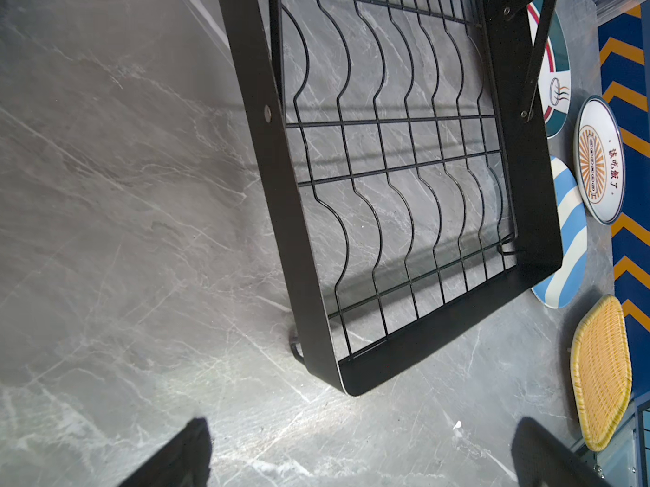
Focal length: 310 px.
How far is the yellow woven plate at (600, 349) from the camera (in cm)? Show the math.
True span ≈ 20.7 cm
Edge pixels: (592, 308), (610, 439)
Span in pixels = √((610 - 592)² + (439 - 308)²) = 132 px
Distance = focal length · true span / span in pixels = 310 · 20.7 / 132 = 48.6 cm
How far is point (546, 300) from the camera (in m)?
0.431
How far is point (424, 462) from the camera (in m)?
0.305
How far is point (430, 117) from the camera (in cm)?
31.1
